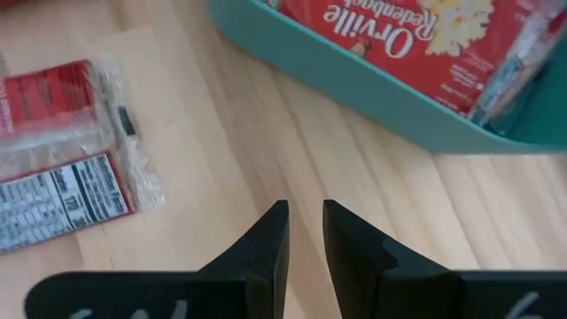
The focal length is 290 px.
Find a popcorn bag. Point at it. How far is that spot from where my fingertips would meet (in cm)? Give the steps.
Where the fingertips would meet: at (309, 209), depth ~ 10.9 cm
Popcorn bag: at (80, 180), depth ~ 17.2 cm
Ahead = object depth - fingertip depth = 17.2 - 10.9 = 6.3 cm
Right of the fingertips ~ -13.2 cm
Down from the fingertips ~ -0.7 cm
Distance = sqrt(ahead**2 + right**2 + down**2) = sqrt(6.3**2 + (-13.2)**2 + (-0.7)**2) = 14.6 cm
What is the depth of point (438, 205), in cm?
22.6
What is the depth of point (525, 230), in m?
0.24
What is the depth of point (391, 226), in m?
0.22
